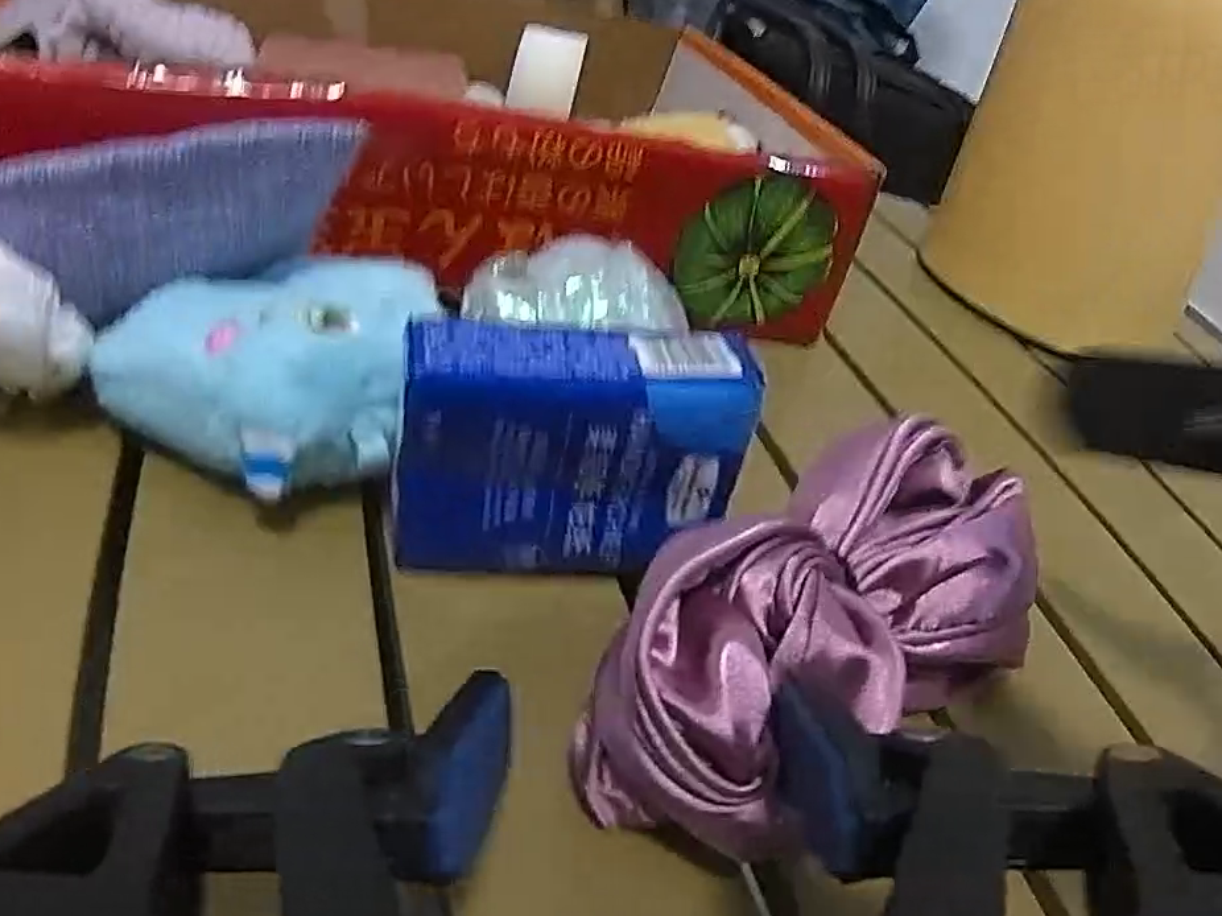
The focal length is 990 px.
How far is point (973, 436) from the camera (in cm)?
33.9
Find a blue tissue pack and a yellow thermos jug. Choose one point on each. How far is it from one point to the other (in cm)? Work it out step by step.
Blue tissue pack: at (549, 449), depth ≈ 20.0 cm
Yellow thermos jug: at (1143, 61), depth ≈ 36.9 cm
Gap across the image ≈ 29.2 cm
Depth gap = 36.9 − 20.0 = 16.9 cm
Distance = √(gap across the image² + depth gap²) = √(29.2² + 16.9²) = 33.7 cm
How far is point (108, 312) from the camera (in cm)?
20.6
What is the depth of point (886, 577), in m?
0.180
